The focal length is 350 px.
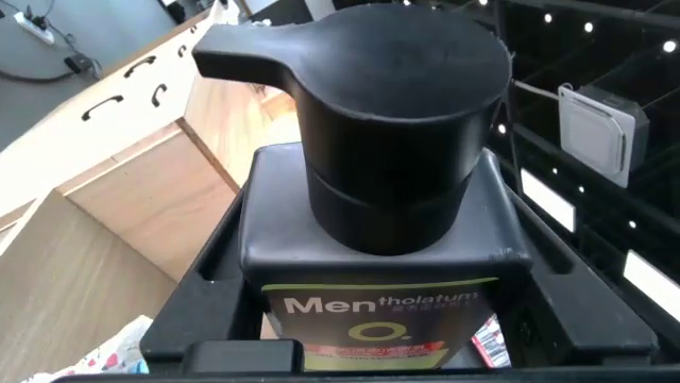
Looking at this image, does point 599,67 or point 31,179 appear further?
point 599,67

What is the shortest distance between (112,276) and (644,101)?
4.26 meters

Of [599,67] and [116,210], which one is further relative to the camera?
[599,67]

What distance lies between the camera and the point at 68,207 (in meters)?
0.62

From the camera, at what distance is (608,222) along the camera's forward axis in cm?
423.0

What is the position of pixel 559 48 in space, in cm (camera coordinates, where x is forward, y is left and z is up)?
(371.9, -237.1, 151.5)

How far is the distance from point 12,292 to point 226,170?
35.4cm

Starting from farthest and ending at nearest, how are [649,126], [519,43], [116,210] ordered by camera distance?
[519,43] → [649,126] → [116,210]

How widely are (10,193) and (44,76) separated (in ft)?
5.15

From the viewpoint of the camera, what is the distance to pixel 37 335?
469 mm

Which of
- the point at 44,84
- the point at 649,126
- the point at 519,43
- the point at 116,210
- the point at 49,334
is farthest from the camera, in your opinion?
the point at 519,43

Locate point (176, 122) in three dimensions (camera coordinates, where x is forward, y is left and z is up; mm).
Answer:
(609, 287, 116)

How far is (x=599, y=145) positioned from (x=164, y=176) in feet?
13.95

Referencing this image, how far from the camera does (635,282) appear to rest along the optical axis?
158.99 inches

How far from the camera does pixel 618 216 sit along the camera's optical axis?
4.00 metres

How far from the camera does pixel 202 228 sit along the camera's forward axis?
2.394 ft

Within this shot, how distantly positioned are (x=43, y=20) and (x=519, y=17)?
4.43 meters

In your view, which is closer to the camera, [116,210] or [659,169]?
[116,210]

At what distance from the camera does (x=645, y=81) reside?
10.154 ft

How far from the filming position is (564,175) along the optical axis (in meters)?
4.55

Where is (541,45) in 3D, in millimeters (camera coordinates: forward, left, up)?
(3932, -2300, 1638)

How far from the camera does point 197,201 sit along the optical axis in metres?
0.69

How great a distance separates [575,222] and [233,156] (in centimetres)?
522.7
